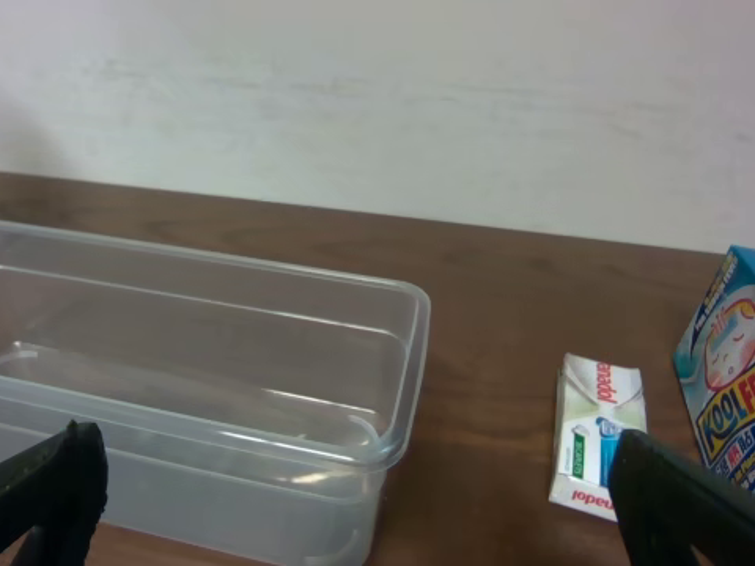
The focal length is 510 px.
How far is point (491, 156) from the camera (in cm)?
57.0
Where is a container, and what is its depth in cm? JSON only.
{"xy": [238, 362], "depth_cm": 34.8}
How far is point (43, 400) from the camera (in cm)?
21.7
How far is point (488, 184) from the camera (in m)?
0.587
